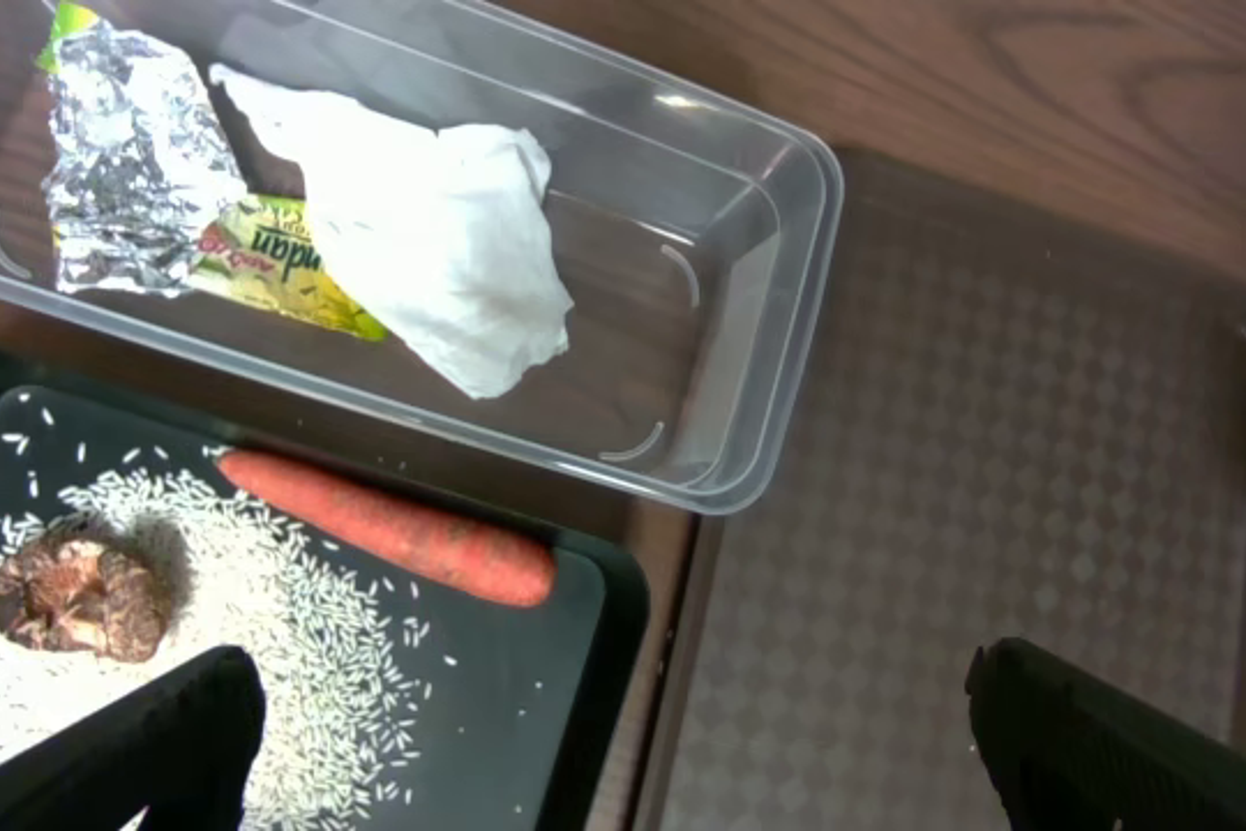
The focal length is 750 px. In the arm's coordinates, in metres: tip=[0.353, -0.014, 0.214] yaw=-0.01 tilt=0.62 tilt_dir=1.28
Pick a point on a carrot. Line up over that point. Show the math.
Carrot: pixel (462, 552)
Where the gripper would land: (513, 570)
Offset right in the picture ≈ -0.020 m
Offset up in the picture ≈ 0.007 m
Picture right, in the arm's axes = (cos(yaw), sin(yaw)) = (cos(-0.01), sin(-0.01)) = (1.000, -0.010)
Picture up, in the arm's axes = (-sin(yaw), cos(yaw)) = (0.010, 1.000)
Move = offset right × picture right + offset up × picture up = -0.020 × (1.000, -0.010) + 0.007 × (0.010, 1.000) = (-0.020, 0.007) m
New position = tip + move = (0.353, -0.014) + (-0.020, 0.007) = (0.333, -0.007) m
Length of the move = √((-0.020)² + 0.007²) = 0.021 m
Already lined up (within 0.02 m)? 0.021 ≥ 0.02, so no
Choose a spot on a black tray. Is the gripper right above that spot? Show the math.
Black tray: pixel (545, 659)
Where the gripper would land: (513, 570)
Offset right in the picture ≈ 0.015 m
Offset up in the picture ≈ -0.037 m
Picture right, in the arm's axes = (cos(yaw), sin(yaw)) = (cos(-0.01), sin(-0.01)) = (1.000, -0.010)
Picture up, in the arm's axes = (-sin(yaw), cos(yaw)) = (0.010, 1.000)
Move = offset right × picture right + offset up × picture up = 0.015 × (1.000, -0.010) + (-0.037) × (0.010, 1.000) = (0.015, -0.037) m
New position = tip + move = (0.353, -0.014) + (0.015, -0.037) = (0.368, -0.051) m
Length of the move = √(0.015² + (-0.037)²) = 0.040 m
Lined up (within 0.02 m)? 0.040 ≥ 0.02, so no
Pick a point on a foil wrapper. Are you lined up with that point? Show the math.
Foil wrapper: pixel (144, 183)
Where the gripper would land: (513, 570)
Offset right in the picture ≈ -0.144 m
Offset up in the picture ≈ 0.144 m
Picture right, in the arm's axes = (cos(yaw), sin(yaw)) = (cos(-0.01), sin(-0.01)) = (1.000, -0.010)
Picture up, in the arm's axes = (-sin(yaw), cos(yaw)) = (0.010, 1.000)
Move = offset right × picture right + offset up × picture up = -0.144 × (1.000, -0.010) + 0.144 × (0.010, 1.000) = (-0.143, 0.145) m
New position = tip + move = (0.353, -0.014) + (-0.143, 0.145) = (0.210, 0.131) m
Length of the move = √((-0.143)² + 0.145²) = 0.204 m
Lined up (within 0.02 m)? 0.204 ≥ 0.02, so no
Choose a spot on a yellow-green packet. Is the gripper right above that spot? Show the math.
Yellow-green packet: pixel (257, 264)
Where the gripper would land: (513, 570)
Offset right in the picture ≈ -0.103 m
Offset up in the picture ≈ 0.117 m
Picture right, in the arm's axes = (cos(yaw), sin(yaw)) = (cos(-0.01), sin(-0.01)) = (1.000, -0.010)
Picture up, in the arm's axes = (-sin(yaw), cos(yaw)) = (0.010, 1.000)
Move = offset right × picture right + offset up × picture up = -0.103 × (1.000, -0.010) + 0.117 × (0.010, 1.000) = (-0.102, 0.118) m
New position = tip + move = (0.353, -0.014) + (-0.102, 0.118) = (0.251, 0.104) m
Length of the move = √((-0.102)² + 0.118²) = 0.156 m
Lined up (within 0.02 m)? 0.156 ≥ 0.02, so no
